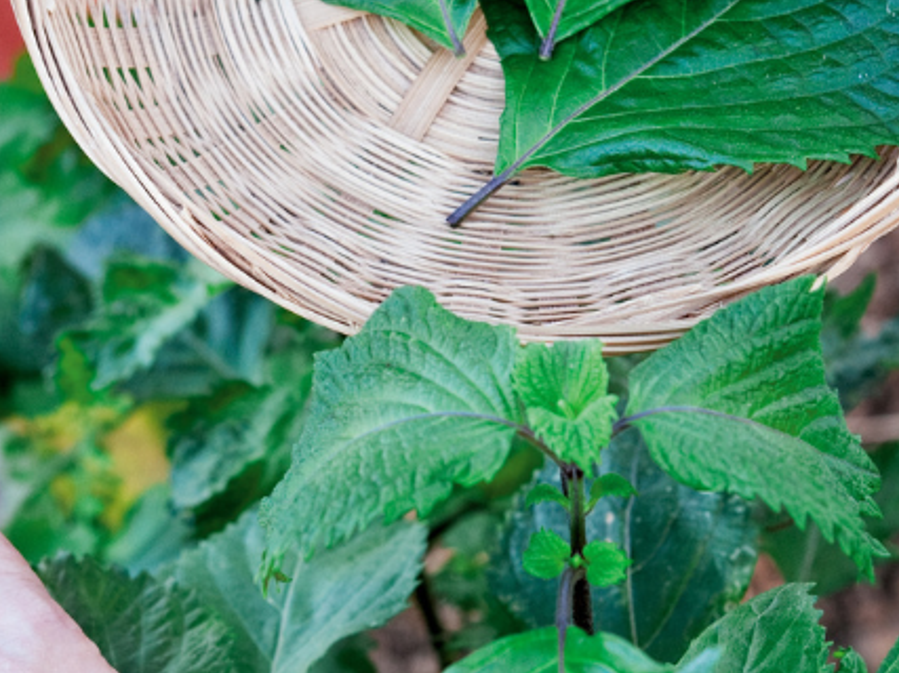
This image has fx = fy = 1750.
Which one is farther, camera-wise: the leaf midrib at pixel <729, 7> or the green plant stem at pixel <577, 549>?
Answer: the leaf midrib
